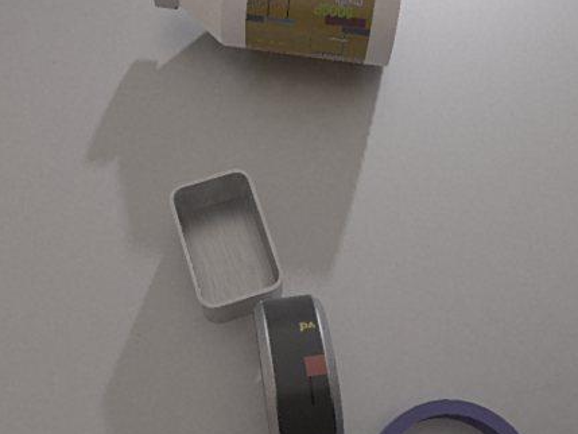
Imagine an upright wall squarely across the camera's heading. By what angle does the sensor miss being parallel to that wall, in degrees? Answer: 71
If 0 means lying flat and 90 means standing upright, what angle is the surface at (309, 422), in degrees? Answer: 36
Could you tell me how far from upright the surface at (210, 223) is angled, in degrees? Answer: 90
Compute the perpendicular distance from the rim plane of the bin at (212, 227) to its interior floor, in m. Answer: 0.041
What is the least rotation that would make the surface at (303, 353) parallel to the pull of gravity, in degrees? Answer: 82
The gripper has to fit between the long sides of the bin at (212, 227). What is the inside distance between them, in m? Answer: 0.044
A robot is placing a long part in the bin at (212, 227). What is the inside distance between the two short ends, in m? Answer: 0.070
